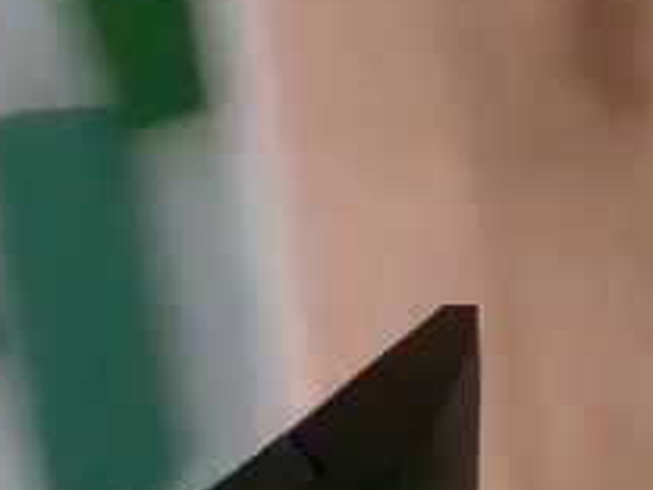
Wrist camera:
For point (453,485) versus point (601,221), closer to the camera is point (453,485).
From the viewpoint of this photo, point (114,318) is 20.7 cm away.
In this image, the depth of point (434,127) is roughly 19.3 cm.
